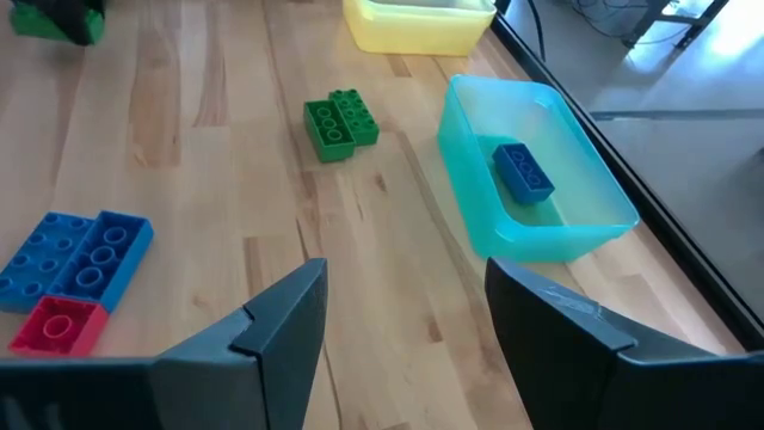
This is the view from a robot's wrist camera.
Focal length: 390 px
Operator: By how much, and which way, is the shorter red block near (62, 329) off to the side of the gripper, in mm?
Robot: left by 194 millimeters
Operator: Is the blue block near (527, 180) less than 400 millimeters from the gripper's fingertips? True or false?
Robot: true
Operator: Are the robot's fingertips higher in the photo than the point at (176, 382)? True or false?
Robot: true
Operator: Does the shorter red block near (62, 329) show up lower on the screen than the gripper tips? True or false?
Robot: true
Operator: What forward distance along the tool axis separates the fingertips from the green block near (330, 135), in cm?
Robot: 26.9 centimeters
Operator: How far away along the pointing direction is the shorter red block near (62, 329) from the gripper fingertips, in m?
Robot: 0.089 meters
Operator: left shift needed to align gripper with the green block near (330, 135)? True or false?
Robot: true
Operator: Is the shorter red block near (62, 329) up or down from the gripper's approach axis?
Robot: down
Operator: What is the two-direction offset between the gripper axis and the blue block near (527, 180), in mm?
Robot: right by 131 millimeters / down by 48 millimeters
